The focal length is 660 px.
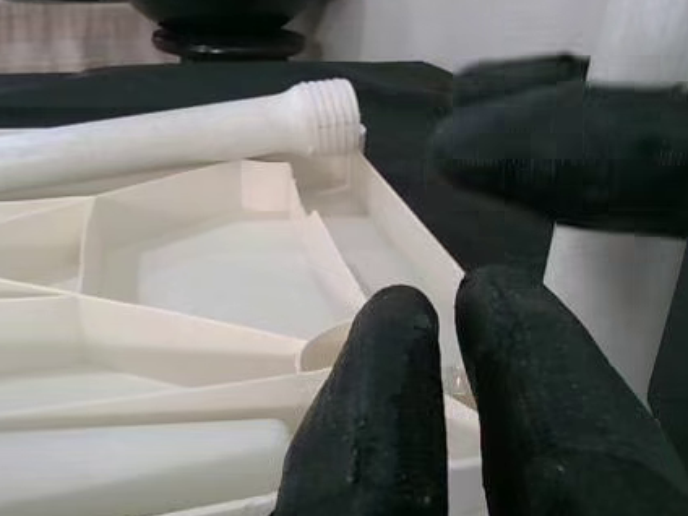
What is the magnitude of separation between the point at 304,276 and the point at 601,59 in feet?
0.682

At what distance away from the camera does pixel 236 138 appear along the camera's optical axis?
1.402ft

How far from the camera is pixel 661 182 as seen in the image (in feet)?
0.377

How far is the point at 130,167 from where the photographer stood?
0.411m

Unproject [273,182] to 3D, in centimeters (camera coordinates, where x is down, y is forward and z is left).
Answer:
(-4.8, 42.5, 4.4)

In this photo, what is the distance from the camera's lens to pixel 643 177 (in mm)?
115

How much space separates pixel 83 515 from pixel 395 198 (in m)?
0.232

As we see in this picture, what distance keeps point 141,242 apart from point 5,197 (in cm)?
9.2

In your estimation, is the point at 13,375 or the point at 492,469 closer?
the point at 492,469

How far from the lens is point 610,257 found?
0.175 m

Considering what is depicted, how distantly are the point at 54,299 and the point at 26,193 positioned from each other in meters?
0.147

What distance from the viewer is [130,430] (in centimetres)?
20.8

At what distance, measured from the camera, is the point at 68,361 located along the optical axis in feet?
0.907

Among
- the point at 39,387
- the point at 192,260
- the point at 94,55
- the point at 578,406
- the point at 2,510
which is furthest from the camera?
the point at 94,55

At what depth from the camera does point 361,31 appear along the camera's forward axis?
3.583 ft

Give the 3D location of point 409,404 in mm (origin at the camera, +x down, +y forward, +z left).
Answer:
(15, 69, -7)

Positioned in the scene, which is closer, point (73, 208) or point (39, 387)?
point (39, 387)

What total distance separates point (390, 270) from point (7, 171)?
0.746ft

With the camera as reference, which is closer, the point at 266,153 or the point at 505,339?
the point at 505,339

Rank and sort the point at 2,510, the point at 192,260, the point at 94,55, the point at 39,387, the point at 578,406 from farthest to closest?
the point at 94,55, the point at 192,260, the point at 39,387, the point at 2,510, the point at 578,406

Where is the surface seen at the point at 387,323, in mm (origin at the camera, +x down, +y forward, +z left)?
(8, 83, -6)

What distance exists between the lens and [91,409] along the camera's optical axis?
210 millimetres
